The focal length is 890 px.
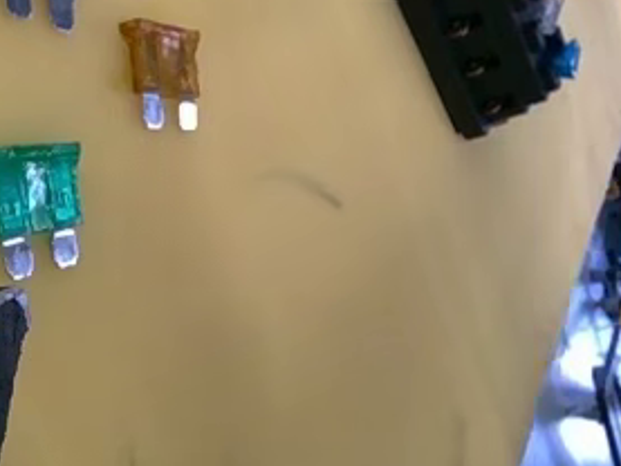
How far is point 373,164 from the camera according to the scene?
0.228 meters

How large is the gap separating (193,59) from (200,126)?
13mm

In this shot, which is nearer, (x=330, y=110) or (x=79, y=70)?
(x=79, y=70)

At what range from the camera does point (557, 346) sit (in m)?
0.335

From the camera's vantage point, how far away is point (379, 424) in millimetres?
202

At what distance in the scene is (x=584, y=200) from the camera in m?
0.408

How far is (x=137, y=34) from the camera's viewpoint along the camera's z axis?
151mm

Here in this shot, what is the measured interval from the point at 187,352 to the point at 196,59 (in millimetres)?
58

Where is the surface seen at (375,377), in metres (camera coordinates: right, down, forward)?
(0.015, 0.033, 0.205)

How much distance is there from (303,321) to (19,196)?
76 mm

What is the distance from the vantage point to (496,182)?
30.9cm

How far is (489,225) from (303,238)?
0.123 meters

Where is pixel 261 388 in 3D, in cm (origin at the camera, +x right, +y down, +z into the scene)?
(-0.9, 2.9, 16.4)

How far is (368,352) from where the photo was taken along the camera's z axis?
0.670ft

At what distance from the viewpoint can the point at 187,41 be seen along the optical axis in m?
0.164

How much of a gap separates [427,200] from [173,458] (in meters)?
0.136

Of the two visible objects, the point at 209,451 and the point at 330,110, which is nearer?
the point at 209,451

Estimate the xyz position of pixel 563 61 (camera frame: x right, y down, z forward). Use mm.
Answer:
(81, -55, 291)

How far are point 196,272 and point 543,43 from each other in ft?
0.552

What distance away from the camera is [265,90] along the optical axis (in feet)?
0.617
